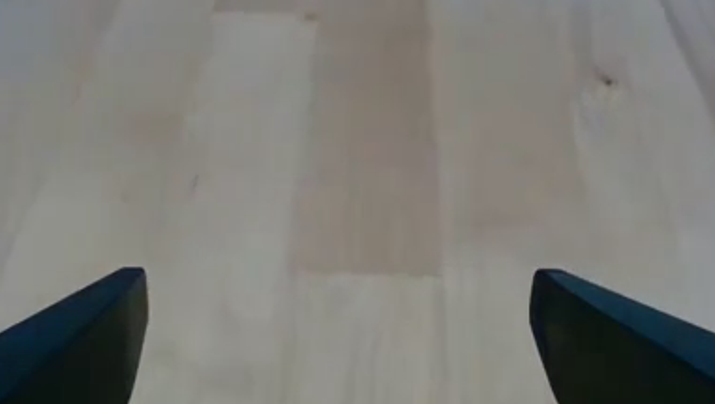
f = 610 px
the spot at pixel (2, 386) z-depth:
60 millimetres
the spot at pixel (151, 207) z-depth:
200 millimetres
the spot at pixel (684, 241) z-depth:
194 millimetres
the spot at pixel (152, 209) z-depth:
200 millimetres
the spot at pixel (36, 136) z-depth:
220 millimetres
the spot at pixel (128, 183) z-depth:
206 millimetres
